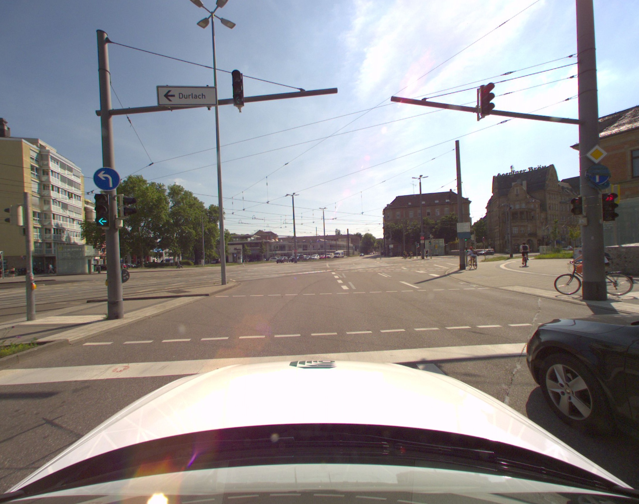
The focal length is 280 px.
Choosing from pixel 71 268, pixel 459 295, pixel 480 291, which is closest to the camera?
pixel 459 295

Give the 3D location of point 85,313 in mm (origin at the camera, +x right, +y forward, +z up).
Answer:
(-6972, 8020, -1813)

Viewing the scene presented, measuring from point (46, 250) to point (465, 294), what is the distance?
68394 mm

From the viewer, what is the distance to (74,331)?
5.73 m

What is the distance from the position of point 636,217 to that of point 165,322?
88.9ft

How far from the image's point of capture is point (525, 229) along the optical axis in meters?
80.3

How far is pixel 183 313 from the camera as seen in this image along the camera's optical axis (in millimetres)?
7586

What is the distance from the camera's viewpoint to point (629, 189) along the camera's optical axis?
25.1 metres

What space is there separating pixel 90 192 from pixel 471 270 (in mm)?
25445

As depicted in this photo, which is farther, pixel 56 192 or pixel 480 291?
pixel 56 192

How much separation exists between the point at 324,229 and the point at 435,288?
65560 mm

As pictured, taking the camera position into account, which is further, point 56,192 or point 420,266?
point 56,192

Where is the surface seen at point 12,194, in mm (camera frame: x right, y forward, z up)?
(-51288, 44666, 9568)

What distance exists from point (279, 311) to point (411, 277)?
12.4m

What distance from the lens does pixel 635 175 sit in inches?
1125

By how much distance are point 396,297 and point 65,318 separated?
10.1m

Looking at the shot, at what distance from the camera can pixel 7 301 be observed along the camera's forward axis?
11.7 m

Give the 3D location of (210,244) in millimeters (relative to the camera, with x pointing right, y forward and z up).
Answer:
(-28613, 72083, 1967)

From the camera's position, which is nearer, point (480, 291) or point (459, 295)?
point (459, 295)

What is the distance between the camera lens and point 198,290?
11907mm

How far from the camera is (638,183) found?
81.2ft

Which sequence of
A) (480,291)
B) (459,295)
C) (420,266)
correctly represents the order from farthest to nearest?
1. (420,266)
2. (480,291)
3. (459,295)

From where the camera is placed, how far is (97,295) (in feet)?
40.6
